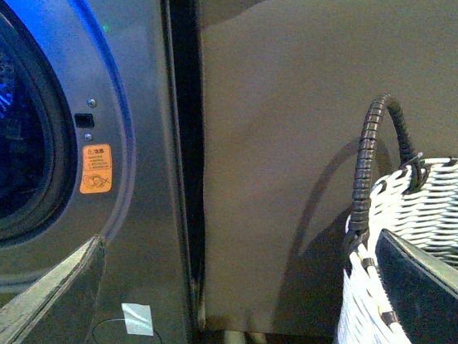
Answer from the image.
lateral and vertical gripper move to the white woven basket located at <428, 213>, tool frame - Right 22.7 cm, then down 14.6 cm.
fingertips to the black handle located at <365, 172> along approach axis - 10.5 cm.
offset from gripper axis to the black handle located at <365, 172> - Right 9.4 cm, then down 3.9 cm.
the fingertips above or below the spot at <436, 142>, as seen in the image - Below.
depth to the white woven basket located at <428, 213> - 34.5 cm.
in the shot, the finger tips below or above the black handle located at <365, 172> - Below.
